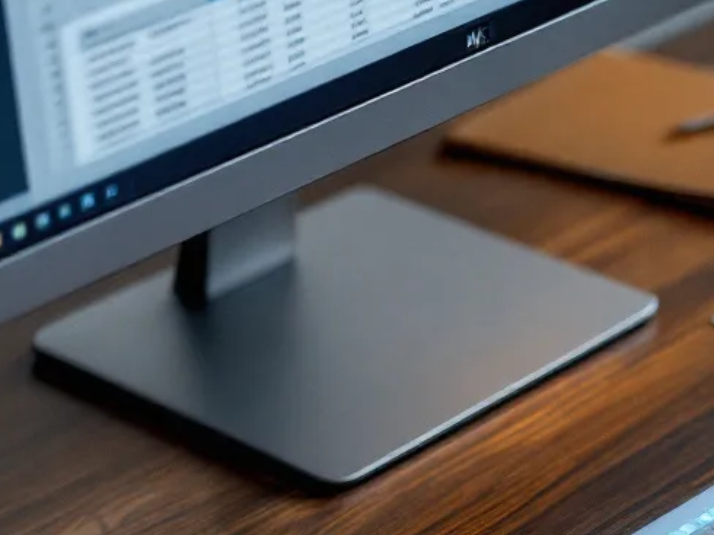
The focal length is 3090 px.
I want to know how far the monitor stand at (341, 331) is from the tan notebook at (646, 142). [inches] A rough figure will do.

9

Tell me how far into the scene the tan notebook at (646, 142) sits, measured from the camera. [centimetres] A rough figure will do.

155

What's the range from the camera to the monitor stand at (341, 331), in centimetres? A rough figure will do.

138

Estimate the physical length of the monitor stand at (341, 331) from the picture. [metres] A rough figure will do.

0.28

